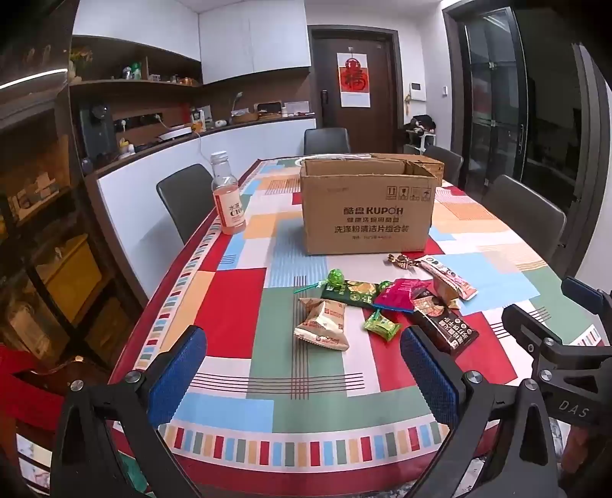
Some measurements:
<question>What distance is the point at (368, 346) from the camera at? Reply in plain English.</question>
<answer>By my estimate, the point at (368, 346) is 27.1 centimetres from the camera.</answer>
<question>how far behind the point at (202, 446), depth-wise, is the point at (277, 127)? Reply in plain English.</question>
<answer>Along the optical axis, the point at (277, 127) is offset behind the point at (202, 446) by 173.7 centimetres.</answer>
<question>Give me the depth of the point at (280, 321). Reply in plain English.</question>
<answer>The depth of the point at (280, 321) is 31.7 centimetres.</answer>
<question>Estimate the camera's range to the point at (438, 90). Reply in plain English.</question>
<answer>The point at (438, 90) sits 157.7 centimetres from the camera.</answer>
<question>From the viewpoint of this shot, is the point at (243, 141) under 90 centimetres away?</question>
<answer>No.</answer>
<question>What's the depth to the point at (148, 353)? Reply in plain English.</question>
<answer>Relative to the camera, the point at (148, 353) sits at a depth of 26.8 centimetres.</answer>
